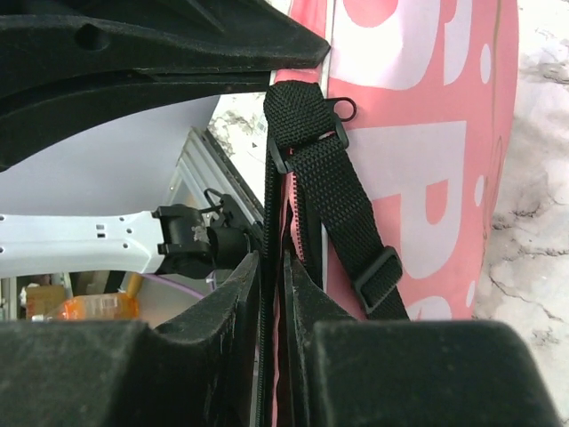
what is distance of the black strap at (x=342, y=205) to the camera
About 124 millimetres.

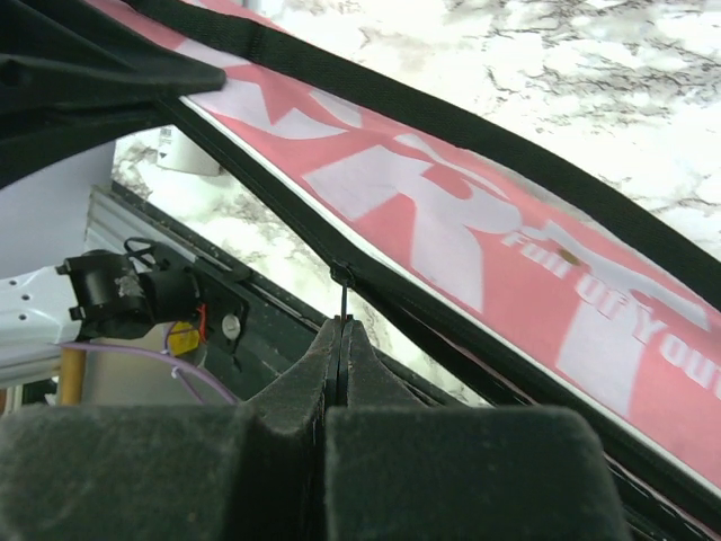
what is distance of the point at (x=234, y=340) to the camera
About 508 millimetres.

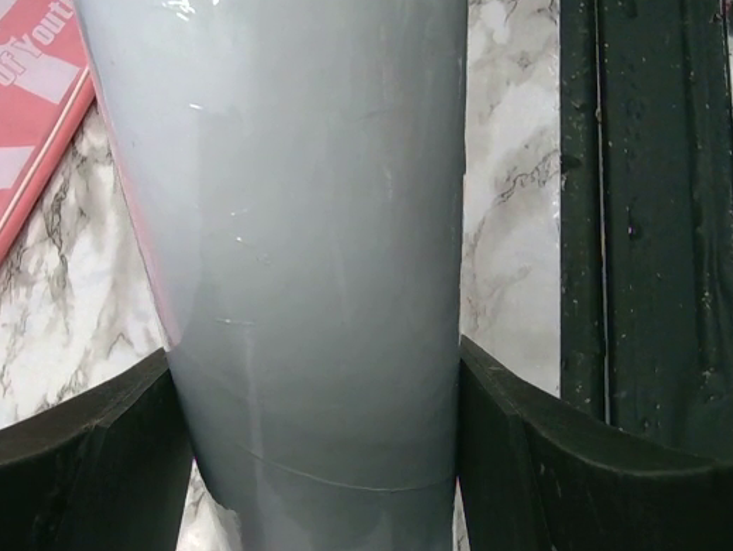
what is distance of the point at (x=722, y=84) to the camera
About 291 millimetres.

